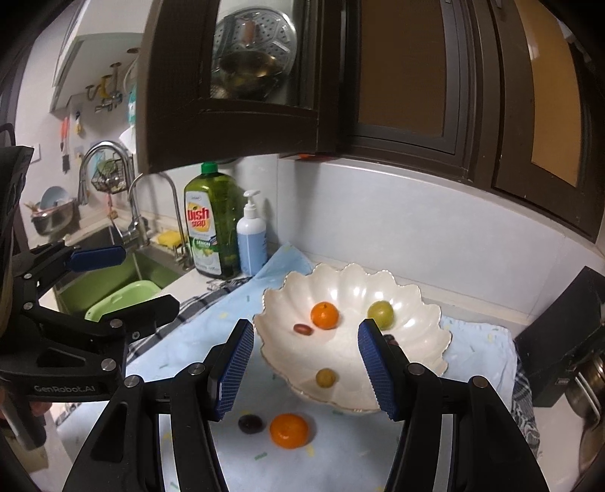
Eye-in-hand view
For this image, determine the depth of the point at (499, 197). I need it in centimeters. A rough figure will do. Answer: 31 centimeters
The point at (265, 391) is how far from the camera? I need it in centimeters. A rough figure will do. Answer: 27 centimeters
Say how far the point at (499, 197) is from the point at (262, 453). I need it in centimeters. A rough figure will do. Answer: 54 centimeters
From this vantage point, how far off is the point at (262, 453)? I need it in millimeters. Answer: 195 millimeters
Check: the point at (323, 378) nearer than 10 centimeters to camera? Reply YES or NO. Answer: NO
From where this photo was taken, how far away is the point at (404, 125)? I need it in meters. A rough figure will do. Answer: 0.42 meters
